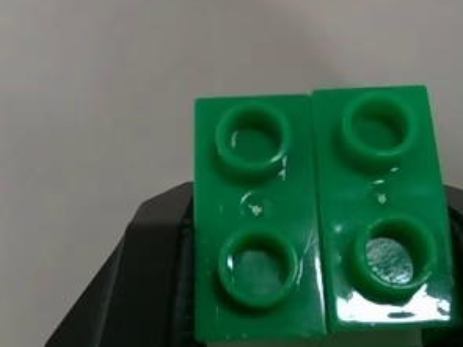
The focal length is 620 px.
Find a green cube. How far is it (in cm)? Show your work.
Location: (259, 297)
Opposite edges: (196, 230), (315, 225)
Span in the image = √((315 - 196)² + (230 - 225)²) = 119 px
Physical span ≈ 1.5 cm
Distance = focal length × physical span / span in the image = 620 × 1.5 / 119 = 7.8 cm
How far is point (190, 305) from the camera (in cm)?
7.2
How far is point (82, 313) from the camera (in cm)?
6.9
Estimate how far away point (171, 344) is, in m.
0.06
